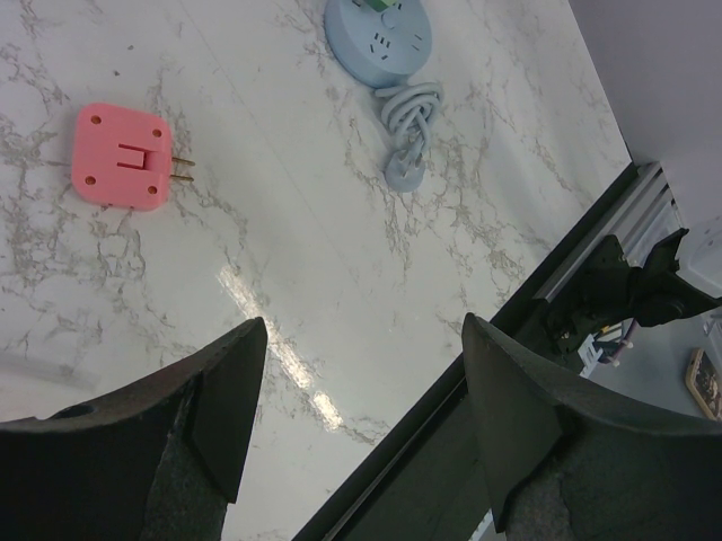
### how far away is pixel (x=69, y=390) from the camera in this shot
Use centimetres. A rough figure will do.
25 cm

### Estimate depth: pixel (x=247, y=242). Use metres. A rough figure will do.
0.34 m

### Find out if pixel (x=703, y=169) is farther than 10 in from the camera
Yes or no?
yes

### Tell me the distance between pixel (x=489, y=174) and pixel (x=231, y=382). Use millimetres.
443 mm

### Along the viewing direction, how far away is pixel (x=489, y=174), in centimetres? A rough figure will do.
50 cm

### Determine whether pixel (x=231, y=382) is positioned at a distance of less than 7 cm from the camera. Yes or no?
no

